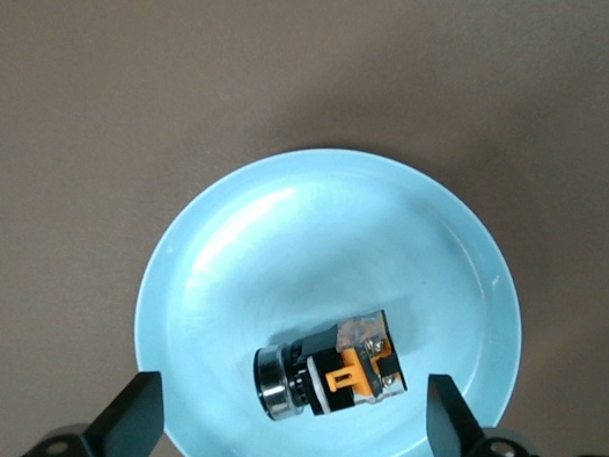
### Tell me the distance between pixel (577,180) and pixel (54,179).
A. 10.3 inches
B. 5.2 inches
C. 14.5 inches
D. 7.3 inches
A.

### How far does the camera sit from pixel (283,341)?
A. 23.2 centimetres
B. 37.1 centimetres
A.

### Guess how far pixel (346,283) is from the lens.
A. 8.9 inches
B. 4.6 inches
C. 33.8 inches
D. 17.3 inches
A.

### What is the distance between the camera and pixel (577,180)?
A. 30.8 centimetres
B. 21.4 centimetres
B.

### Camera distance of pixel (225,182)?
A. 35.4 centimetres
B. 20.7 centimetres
B.

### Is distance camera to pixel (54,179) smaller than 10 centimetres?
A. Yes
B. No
B.

